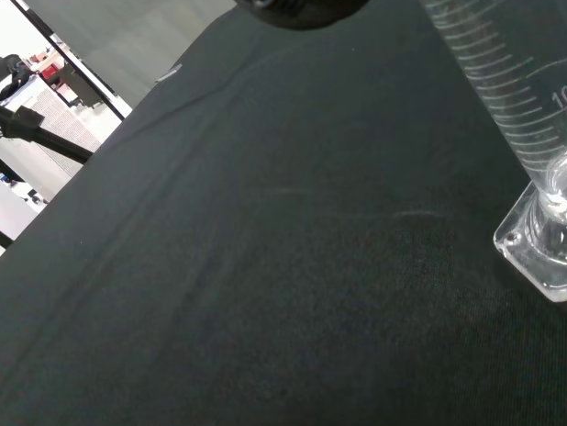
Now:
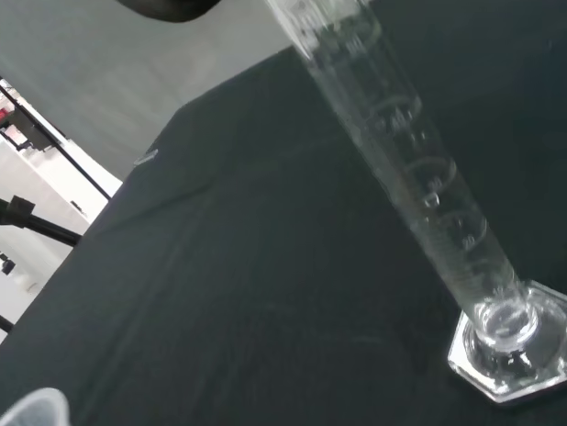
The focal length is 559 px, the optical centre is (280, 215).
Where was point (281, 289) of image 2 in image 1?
[299, 171]
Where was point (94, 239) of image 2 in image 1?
[106, 153]
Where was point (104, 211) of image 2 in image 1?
[118, 128]
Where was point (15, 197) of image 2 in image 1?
[21, 108]
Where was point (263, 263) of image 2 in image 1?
[281, 148]
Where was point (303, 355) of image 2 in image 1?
[320, 240]
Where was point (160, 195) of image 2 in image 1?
[177, 102]
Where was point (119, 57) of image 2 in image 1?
out of view
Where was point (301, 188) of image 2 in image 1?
[334, 65]
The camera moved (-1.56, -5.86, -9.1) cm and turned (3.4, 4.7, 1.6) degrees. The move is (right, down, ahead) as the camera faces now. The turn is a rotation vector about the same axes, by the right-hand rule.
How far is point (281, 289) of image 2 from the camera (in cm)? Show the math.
Same point in image 1: (299, 171)
Lens distortion: small
With the camera's turn undone = (299, 171) rotated by (-3.4, -4.7, -1.6) degrees = (252, 204)
Disparity in y = 204 - 289 = -85 px
Pixels from centre = 204 - 215 = -11 px
Depth = (focal length · move down - pixels from centre · move ahead) / disparity = (559 · (-5.86) - (-11) · (-9.1)) / (-85) = (-3275.74 - 100.1) / (-85) = -3375.84 / (-85) = 39.7 cm
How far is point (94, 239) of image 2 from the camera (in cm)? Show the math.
Same point in image 1: (106, 153)
Lens distortion: small
With the camera's turn undone = (106, 153) rotated by (-3.4, -4.7, -1.6) degrees = (54, 191)
Disparity in y = 191 - 239 = -48 px
Pixels from centre = 191 - 215 = -24 px
Depth = (focal length · move down - pixels from centre · move ahead) / disparity = (559 · (-5.86) - (-24) · (-9.1)) / (-48) = (-3275.74 - 218.4) / (-48) = -3494.14 / (-48) = 72.8 cm
